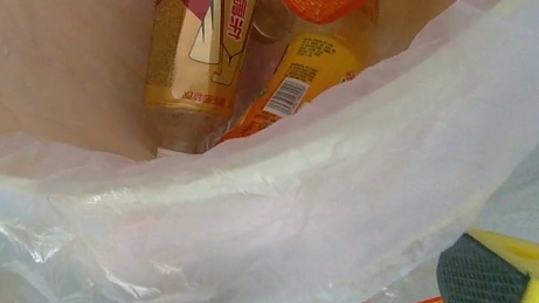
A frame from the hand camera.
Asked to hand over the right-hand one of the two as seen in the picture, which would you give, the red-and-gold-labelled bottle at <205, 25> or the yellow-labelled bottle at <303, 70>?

the yellow-labelled bottle

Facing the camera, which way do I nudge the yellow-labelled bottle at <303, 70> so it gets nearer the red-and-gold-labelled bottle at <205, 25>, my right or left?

right

